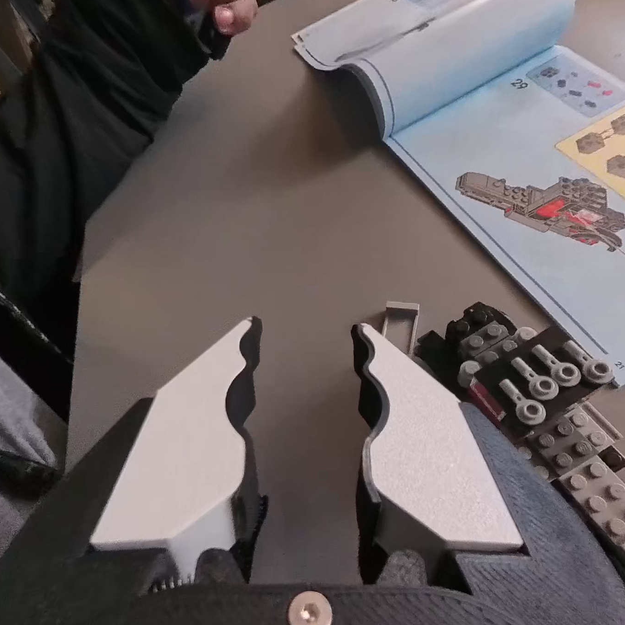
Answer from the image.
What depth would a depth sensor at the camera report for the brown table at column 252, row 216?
10.2 in.
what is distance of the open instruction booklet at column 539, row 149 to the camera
8.9 in.
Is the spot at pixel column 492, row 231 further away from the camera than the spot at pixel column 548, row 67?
Nope.
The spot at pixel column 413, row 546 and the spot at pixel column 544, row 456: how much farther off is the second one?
2.5 in.
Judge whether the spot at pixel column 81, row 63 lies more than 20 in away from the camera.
Nope.
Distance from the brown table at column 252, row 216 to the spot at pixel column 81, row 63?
6.4 in.
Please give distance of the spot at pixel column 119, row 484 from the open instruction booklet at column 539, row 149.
10.2 in.
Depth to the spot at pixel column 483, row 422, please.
3.4 in.
